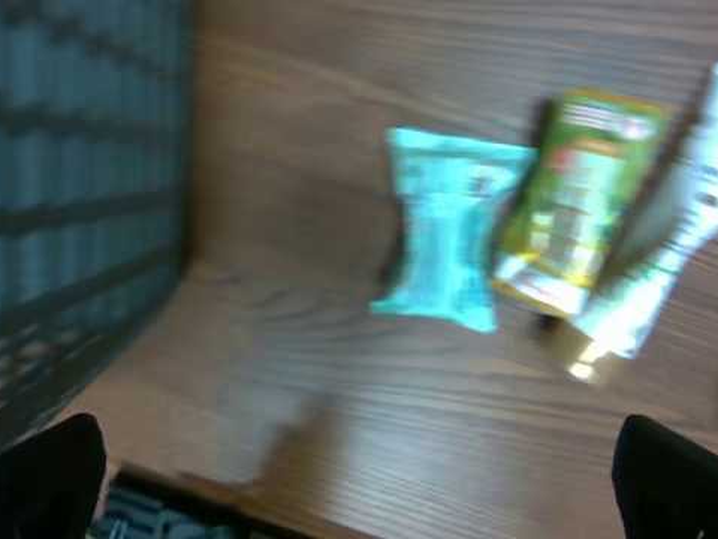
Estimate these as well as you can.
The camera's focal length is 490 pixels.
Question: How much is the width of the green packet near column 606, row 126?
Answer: 55mm

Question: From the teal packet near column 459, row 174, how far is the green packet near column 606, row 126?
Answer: 87mm

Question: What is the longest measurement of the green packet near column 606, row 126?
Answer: 130mm

